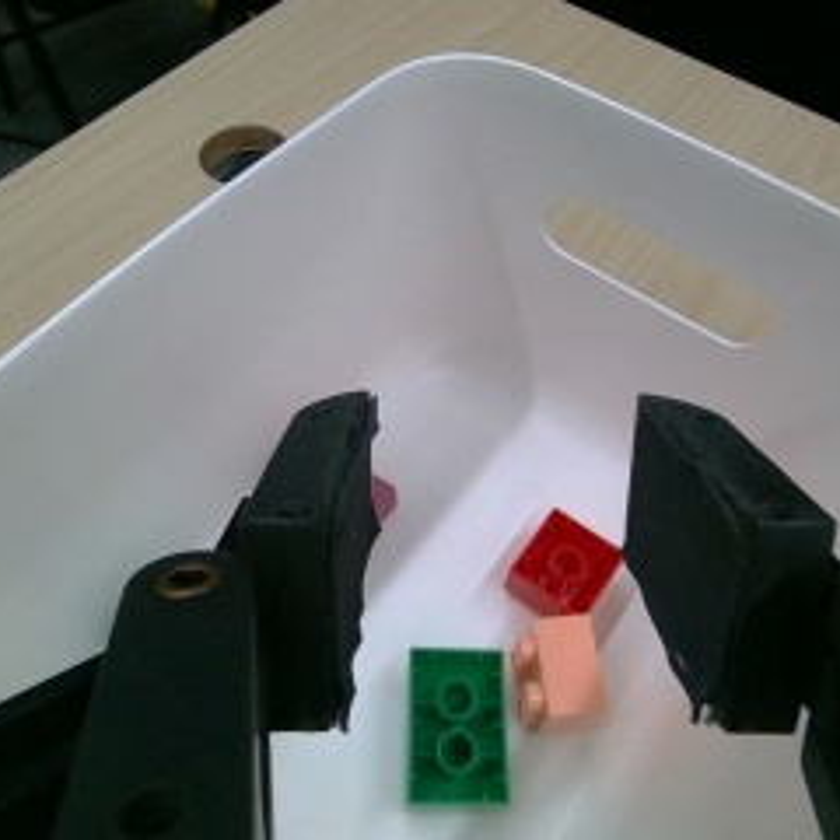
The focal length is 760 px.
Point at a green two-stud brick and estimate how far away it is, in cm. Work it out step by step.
Pixel: (460, 726)
Opposite edges: (411, 728), (505, 728)
Size in the image = 505 - 411 = 94 px
Real size ~ 3.1 cm
Depth = focal length * real size / size in the image = 760 * 3.1 / 94 = 25.1 cm
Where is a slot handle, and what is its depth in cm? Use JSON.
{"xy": [652, 267], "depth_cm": 39.2}
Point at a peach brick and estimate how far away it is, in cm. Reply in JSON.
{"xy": [565, 670], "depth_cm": 24.7}
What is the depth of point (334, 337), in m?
0.28
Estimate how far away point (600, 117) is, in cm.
22.3
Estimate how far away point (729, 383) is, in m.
0.26
